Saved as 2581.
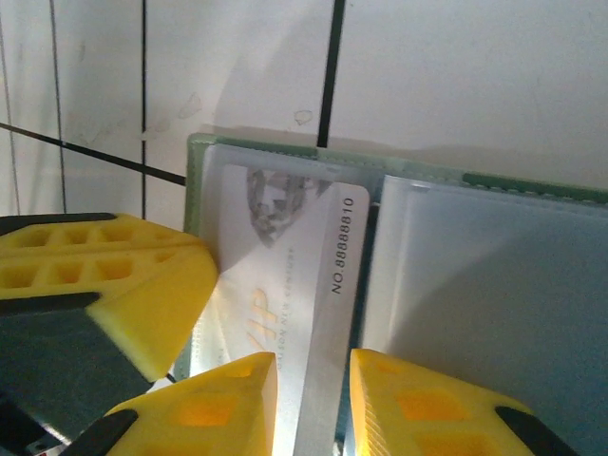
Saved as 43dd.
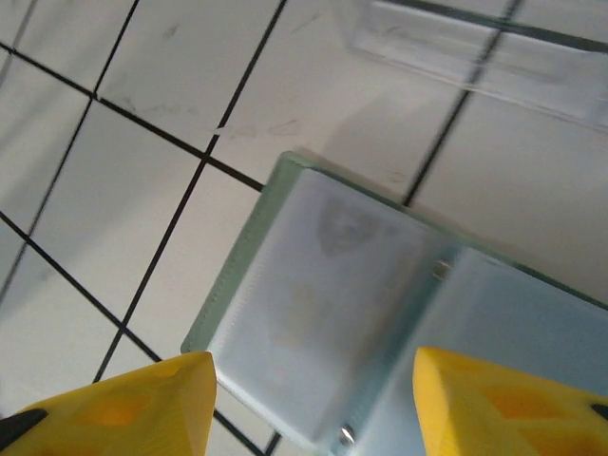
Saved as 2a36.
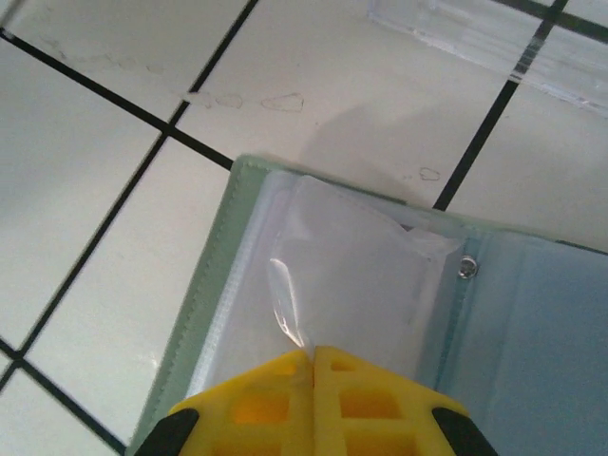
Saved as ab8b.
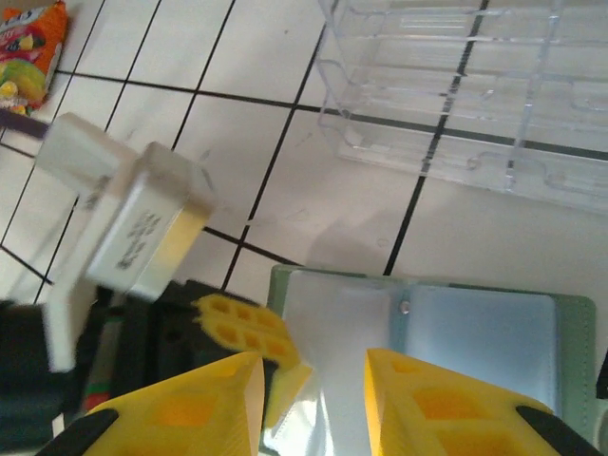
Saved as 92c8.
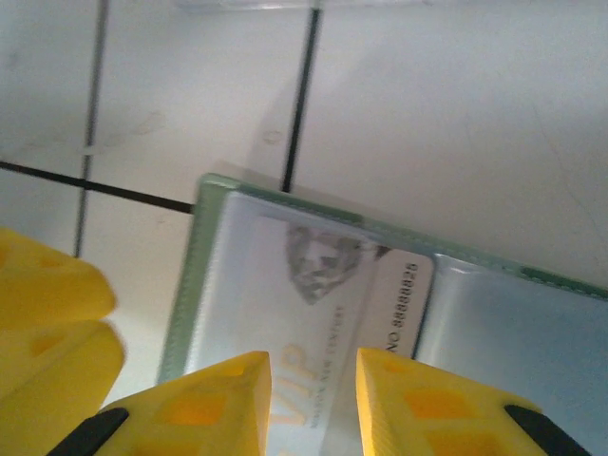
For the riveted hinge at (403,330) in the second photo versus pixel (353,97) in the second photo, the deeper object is pixel (353,97) in the second photo.
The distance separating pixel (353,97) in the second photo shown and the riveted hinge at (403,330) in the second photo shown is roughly 9.8 centimetres.
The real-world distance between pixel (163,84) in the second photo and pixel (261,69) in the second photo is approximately 6.2 centimetres.
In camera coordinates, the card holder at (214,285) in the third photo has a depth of 12.6 centimetres.
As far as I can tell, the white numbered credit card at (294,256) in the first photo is 10.5 centimetres from the camera.
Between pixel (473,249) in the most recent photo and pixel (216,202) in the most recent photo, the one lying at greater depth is pixel (216,202) in the most recent photo.
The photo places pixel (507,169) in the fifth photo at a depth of 9.8 centimetres.
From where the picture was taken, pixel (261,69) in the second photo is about 18.1 centimetres away.
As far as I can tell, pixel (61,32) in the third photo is 15.8 centimetres from the camera.
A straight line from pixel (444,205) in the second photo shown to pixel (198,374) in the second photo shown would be 10.6 centimetres long.
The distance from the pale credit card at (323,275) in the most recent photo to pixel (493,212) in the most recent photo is 5.0 centimetres.
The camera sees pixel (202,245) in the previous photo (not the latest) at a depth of 26.5 centimetres.
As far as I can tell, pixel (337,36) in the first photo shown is 10.0 centimetres from the camera.
